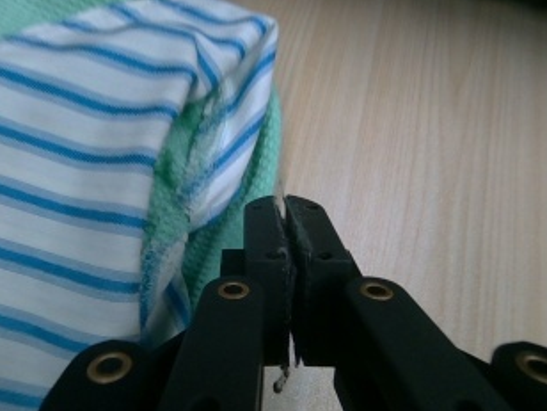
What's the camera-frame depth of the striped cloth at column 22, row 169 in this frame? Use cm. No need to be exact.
9 centimeters

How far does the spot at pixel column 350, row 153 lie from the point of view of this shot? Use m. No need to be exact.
0.15 meters

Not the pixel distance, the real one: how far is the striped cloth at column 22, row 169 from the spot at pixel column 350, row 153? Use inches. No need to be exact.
4 inches

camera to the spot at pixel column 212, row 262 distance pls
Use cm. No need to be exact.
10 centimeters

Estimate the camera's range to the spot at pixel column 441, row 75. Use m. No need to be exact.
0.17 meters

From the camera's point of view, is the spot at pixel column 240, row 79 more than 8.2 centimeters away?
yes

